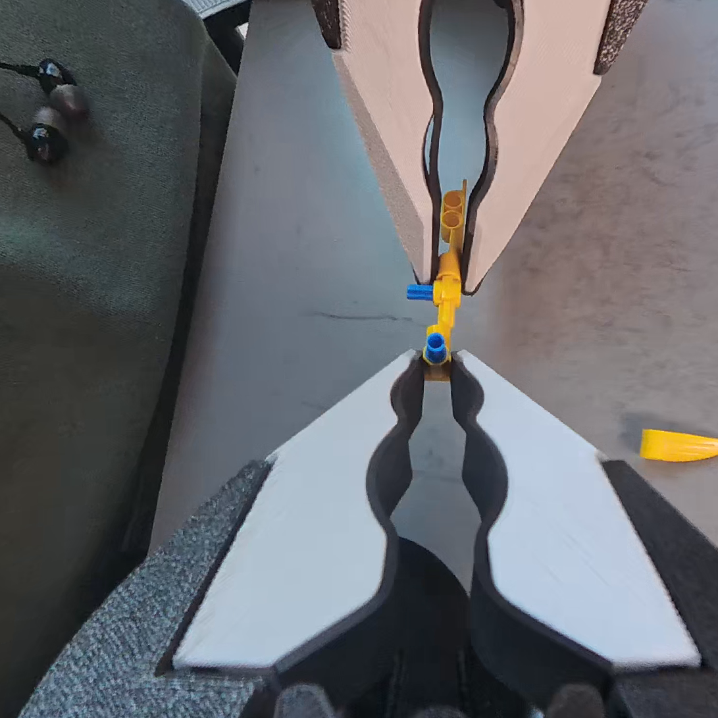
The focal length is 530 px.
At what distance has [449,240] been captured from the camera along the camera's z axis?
0.16m

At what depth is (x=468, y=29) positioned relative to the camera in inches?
8.66

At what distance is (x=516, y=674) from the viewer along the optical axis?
67 millimetres

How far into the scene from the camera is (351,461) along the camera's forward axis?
3.73 inches

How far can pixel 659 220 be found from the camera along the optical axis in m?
0.16

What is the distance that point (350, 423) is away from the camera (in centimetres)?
10.6

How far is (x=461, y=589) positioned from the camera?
158 millimetres

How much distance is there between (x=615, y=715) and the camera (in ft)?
0.17
